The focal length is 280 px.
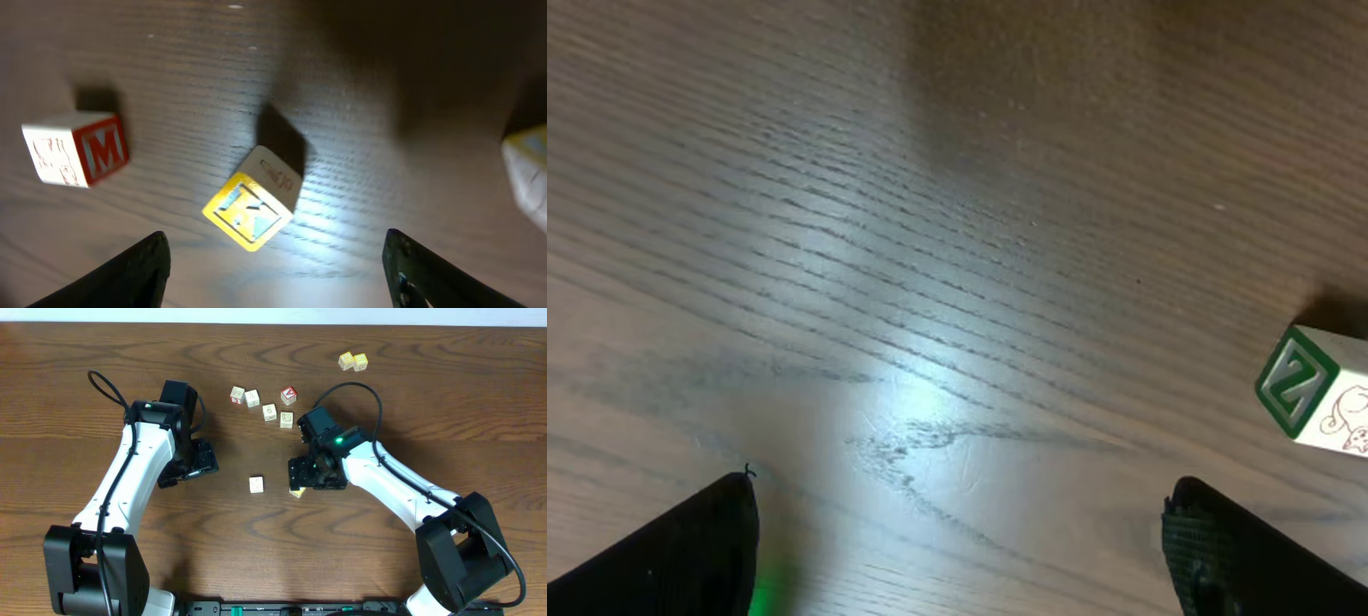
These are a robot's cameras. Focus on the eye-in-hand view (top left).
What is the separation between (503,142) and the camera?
0.357 ft

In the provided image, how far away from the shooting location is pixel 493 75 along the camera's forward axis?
10.2 cm

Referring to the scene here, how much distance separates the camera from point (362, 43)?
0.11 meters

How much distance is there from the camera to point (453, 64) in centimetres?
10.4

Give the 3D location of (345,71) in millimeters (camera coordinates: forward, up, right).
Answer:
(114, 33, 31)

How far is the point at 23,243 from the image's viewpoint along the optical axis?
219 mm

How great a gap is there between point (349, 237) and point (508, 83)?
3.68 inches

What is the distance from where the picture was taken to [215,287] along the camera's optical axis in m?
0.18

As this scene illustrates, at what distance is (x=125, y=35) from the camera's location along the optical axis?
0.432 ft

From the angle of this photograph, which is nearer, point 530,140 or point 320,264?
point 530,140

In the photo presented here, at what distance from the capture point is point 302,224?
146 millimetres

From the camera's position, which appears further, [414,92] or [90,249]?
[90,249]

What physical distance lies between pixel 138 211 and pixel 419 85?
167mm

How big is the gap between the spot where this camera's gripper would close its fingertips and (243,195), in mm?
27

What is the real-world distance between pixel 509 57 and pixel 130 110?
168 mm

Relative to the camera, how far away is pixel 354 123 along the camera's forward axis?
121 millimetres

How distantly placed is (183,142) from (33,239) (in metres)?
0.17

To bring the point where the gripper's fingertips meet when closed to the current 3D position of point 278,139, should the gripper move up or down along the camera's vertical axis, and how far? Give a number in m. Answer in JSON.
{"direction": "up", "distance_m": 0.041}

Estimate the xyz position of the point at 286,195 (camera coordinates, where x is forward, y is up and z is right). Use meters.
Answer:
(0.116, -0.018, 0.007)

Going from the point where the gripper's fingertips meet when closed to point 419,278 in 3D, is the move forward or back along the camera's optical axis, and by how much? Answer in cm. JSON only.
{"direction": "back", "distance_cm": 2.2}

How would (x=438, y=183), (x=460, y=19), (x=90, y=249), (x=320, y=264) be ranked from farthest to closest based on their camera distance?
1. (x=90, y=249)
2. (x=320, y=264)
3. (x=438, y=183)
4. (x=460, y=19)

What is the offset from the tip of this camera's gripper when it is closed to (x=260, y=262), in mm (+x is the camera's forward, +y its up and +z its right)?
(69, -30, -6)

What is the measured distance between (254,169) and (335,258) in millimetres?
74

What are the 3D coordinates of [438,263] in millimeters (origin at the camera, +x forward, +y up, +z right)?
(70, -28, 43)

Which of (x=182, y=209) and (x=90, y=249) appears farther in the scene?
(x=90, y=249)

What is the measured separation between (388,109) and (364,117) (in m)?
0.01

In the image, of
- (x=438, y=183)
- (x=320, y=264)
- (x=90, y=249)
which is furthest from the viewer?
(x=90, y=249)
